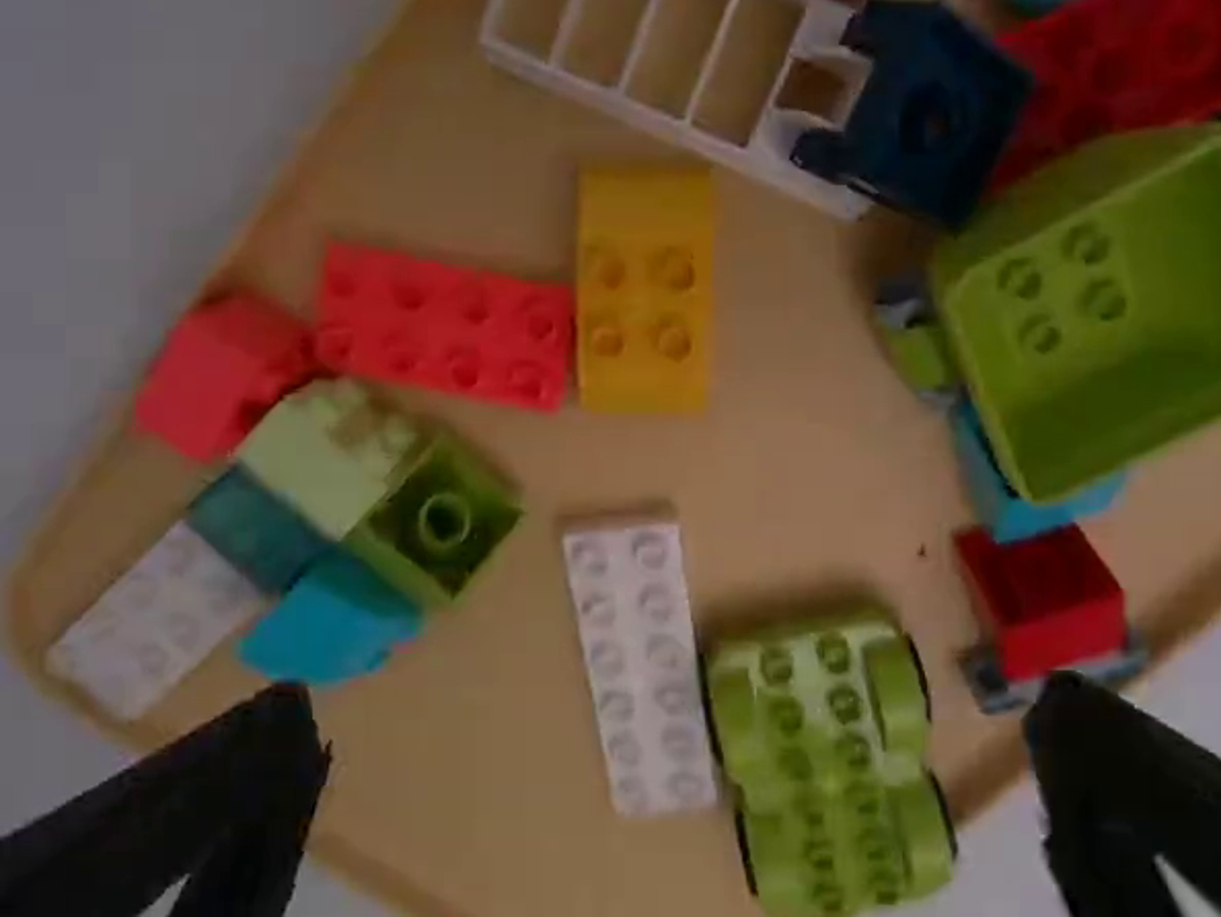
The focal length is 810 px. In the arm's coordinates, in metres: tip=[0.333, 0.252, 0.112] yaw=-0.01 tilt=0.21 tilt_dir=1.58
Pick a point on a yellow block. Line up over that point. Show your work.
Yellow block: pixel (644, 290)
Going straight down, the gripper lands at: (680, 442)
Offset right in the image ≈ -0.007 m
Offset up in the image ≈ 0.043 m
Image right, in the arm's axes = (cos(yaw), sin(yaw)) = (cos(-0.01), sin(-0.01)) = (1.000, -0.010)
Image up, in the arm's axes = (-sin(yaw), cos(yaw)) = (0.010, 1.000)
Move = offset right · image right + offset up · image up = -0.007 · (1.000, -0.010) + 0.043 · (0.010, 1.000) = (-0.007, 0.043) m
New position = tip + move = (0.333, 0.252) + (-0.007, 0.043) = (0.326, 0.295) m
Length of the move = √((-0.007)² + 0.043²) = 0.044 m
Lined up already (within 0.02 m)? 0.044 ≥ 0.02, so no
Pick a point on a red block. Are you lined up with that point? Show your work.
Red block: pixel (447, 323)
Going straight down, the gripper lands at: (680, 442)
Offset right in the image ≈ -0.057 m
Offset up in the image ≈ 0.035 m
Image right, in the arm's axes = (cos(yaw), sin(yaw)) = (cos(-0.01), sin(-0.01)) = (1.000, -0.010)
Image up, in the arm's axes = (-sin(yaw), cos(yaw)) = (0.010, 1.000)
Move = offset right · image right + offset up · image up = -0.057 · (1.000, -0.010) + 0.035 · (0.010, 1.000) = (-0.057, 0.036) m
New position = tip + move = (0.333, 0.252) + (-0.057, 0.036) = (0.276, 0.288) m
Length of the move = √((-0.057)² + 0.036²) = 0.067 m
Lined up (within 0.02 m)? 0.067 ≥ 0.02, so no
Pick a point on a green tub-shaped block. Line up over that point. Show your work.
Green tub-shaped block: pixel (1111, 311)
Going straight down, the gripper lands at: (680, 442)
Offset right in the image ≈ 0.096 m
Offset up in the image ≈ 0.039 m
Image right, in the arm's axes = (cos(yaw), sin(yaw)) = (cos(-0.01), sin(-0.01)) = (1.000, -0.010)
Image up, in the arm's axes = (-sin(yaw), cos(yaw)) = (0.010, 1.000)
Move = offset right · image right + offset up · image up = 0.096 · (1.000, -0.010) + 0.039 · (0.010, 1.000) = (0.096, 0.038) m
New position = tip + move = (0.333, 0.252) + (0.096, 0.038) = (0.429, 0.290) m
Length of the move = √(0.096² + 0.038²) = 0.103 m
Lined up already (within 0.02 m)? 0.103 ≥ 0.02, so no
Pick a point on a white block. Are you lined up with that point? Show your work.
White block: pixel (640, 669)
Going straight down, the gripper lands at: (680, 442)
Offset right in the image ≈ -0.011 m
Offset up in the image ≈ -0.068 m
Image right, in the arm's axes = (cos(yaw), sin(yaw)) = (cos(-0.01), sin(-0.01)) = (1.000, -0.010)
Image up, in the arm's axes = (-sin(yaw), cos(yaw)) = (0.010, 1.000)
Move = offset right · image right + offset up · image up = -0.011 · (1.000, -0.010) + (-0.068) · (0.010, 1.000) = (-0.012, -0.068) m
New position = tip + move = (0.333, 0.252) + (-0.012, -0.068) = (0.321, 0.184) m
Length of the move = √((-0.012)² + (-0.068)²) = 0.069 m
Lined up (within 0.02 m)? 0.069 ≥ 0.02, so no
